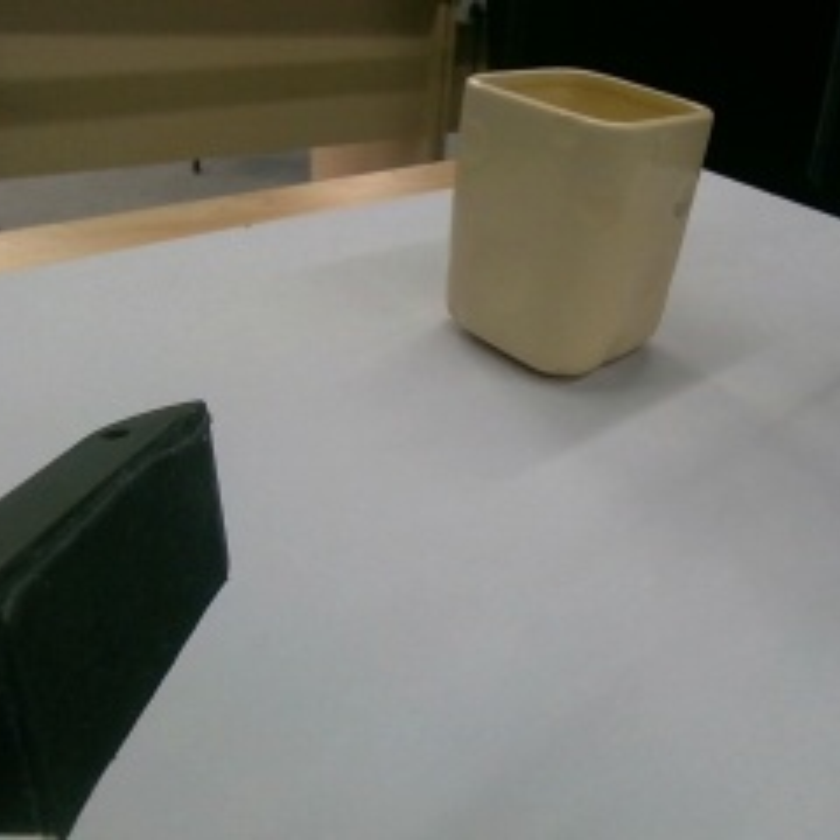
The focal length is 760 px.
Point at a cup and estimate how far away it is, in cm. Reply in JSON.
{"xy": [575, 215], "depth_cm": 28.7}
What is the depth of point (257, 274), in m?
0.385
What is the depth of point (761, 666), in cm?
22.1
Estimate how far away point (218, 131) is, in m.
1.605
